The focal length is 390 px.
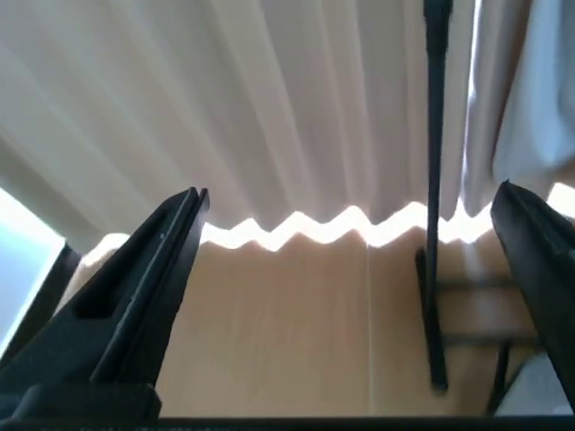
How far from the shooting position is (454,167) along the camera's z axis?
3.294ft

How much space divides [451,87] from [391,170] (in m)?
0.284

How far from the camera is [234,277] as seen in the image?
1270mm

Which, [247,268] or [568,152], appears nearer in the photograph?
[568,152]

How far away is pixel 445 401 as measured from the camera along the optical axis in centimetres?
90.5

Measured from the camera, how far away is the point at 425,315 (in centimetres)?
103.1

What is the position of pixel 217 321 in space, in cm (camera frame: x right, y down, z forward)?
(-20.7, 32.2, 119.2)

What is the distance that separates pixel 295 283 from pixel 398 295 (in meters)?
0.314

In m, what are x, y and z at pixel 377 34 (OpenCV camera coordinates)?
(0.183, -0.364, 0.761)

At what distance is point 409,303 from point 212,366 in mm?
585

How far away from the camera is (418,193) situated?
1.113 meters

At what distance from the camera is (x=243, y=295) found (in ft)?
4.007

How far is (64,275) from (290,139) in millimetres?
972

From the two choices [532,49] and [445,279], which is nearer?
[532,49]

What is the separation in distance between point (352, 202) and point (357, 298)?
29.8 cm

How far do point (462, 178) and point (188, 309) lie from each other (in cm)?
90.9

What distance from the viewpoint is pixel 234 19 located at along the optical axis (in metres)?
0.805

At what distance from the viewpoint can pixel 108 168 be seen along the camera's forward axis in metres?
1.181

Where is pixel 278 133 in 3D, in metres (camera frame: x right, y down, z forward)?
(-0.019, -0.214, 1.019)

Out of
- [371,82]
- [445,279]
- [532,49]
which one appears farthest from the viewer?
[445,279]

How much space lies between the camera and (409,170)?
3.432 feet

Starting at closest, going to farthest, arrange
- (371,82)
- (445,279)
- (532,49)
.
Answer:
(532,49) < (371,82) < (445,279)
